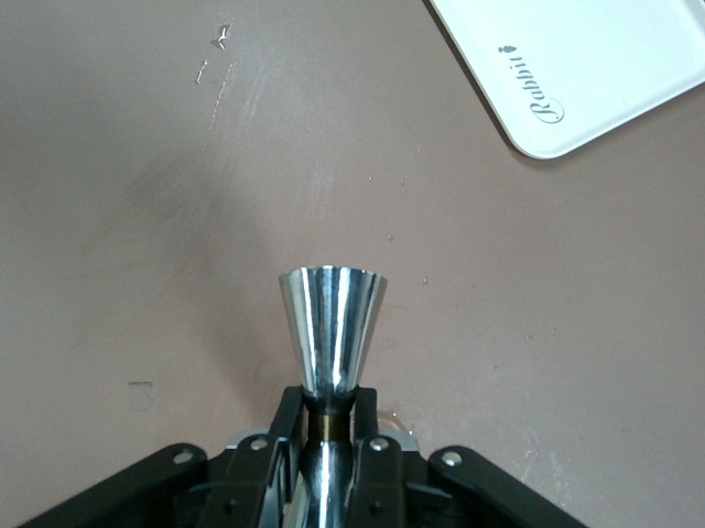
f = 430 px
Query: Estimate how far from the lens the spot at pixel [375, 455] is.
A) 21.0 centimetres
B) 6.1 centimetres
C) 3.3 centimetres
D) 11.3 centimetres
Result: D
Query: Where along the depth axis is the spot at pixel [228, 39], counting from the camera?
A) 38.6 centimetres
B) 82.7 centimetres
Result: A
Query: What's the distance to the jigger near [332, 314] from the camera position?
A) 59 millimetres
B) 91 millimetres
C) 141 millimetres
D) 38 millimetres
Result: C
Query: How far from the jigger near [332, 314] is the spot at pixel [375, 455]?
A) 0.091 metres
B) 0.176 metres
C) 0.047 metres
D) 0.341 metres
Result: C
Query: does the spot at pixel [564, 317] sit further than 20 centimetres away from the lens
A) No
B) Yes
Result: B
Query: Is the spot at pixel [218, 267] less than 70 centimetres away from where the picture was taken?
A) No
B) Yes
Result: B
